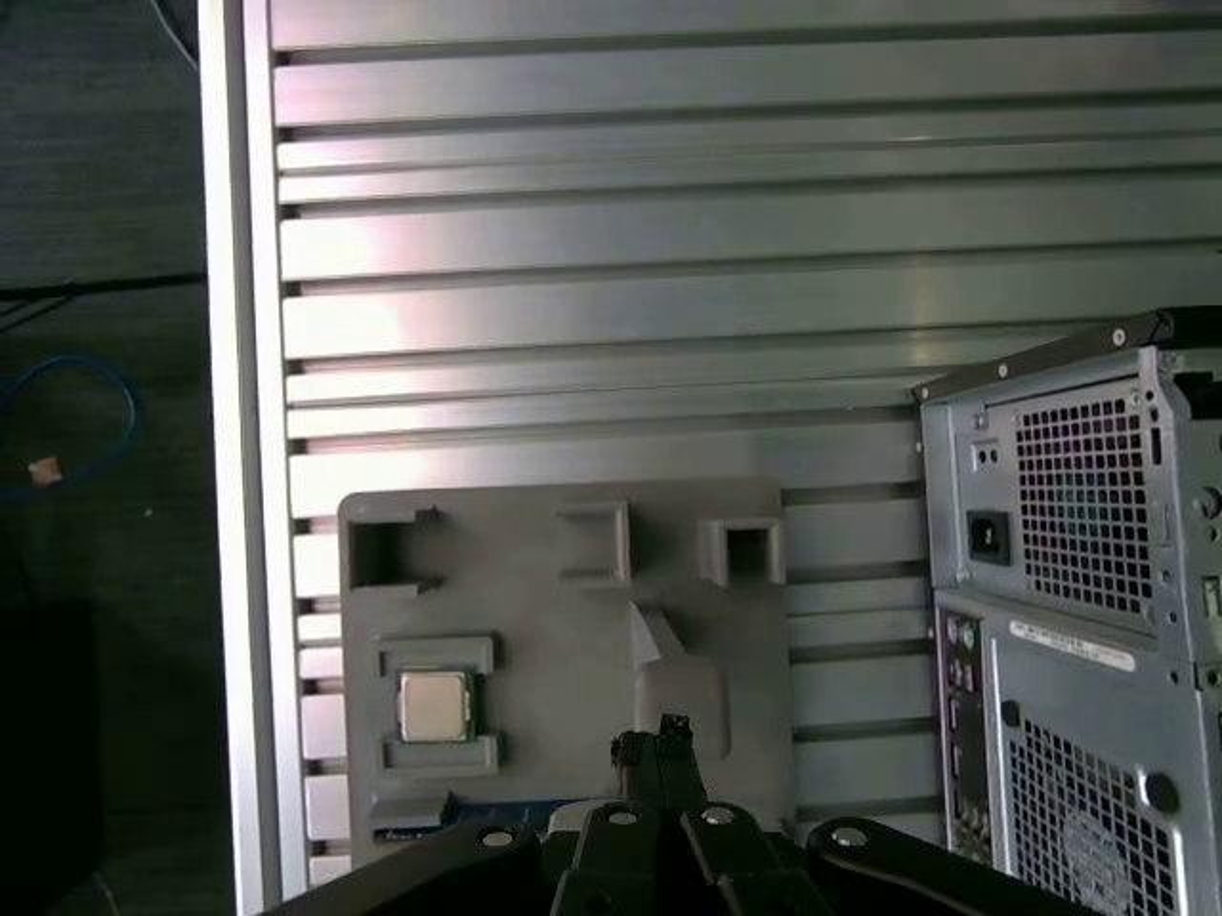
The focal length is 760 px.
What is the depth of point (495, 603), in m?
0.372
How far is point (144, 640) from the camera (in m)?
1.215
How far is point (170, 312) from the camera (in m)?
1.248
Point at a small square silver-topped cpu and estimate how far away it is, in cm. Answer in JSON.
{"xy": [434, 697], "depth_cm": 35.6}
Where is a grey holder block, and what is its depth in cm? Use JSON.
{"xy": [739, 548], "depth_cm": 37.0}
